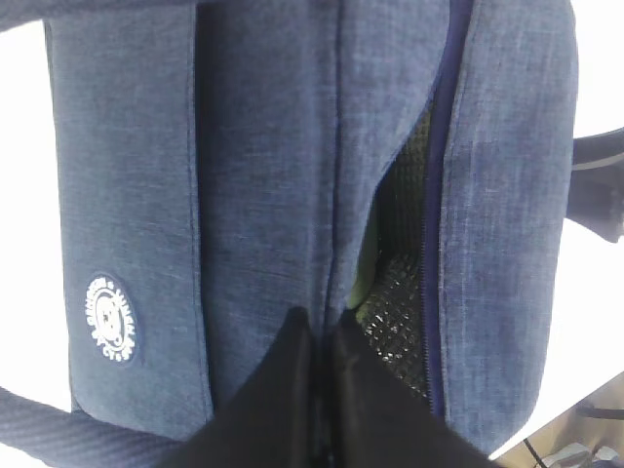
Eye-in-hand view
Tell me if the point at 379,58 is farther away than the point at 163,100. No
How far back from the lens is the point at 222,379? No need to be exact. 12 centimeters
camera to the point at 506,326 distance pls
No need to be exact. 13 centimeters
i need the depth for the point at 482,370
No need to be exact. 13 centimeters
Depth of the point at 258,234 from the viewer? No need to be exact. 11 centimeters
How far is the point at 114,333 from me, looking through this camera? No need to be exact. 13 centimeters
